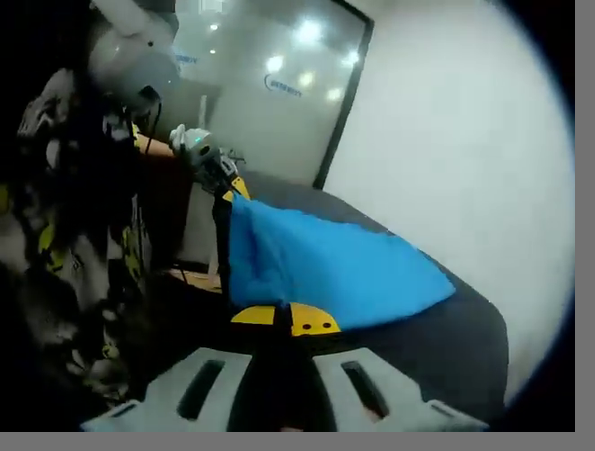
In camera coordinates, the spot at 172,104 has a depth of 0.781 metres.
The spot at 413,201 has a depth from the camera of 0.665 metres.
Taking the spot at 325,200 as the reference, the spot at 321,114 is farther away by 0.236 metres.
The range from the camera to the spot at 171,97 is 0.759 metres.
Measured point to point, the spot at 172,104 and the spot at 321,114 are 0.913 metres apart.
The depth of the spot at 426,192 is 0.614 metres.
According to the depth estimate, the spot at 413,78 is 0.631 metres from the camera.
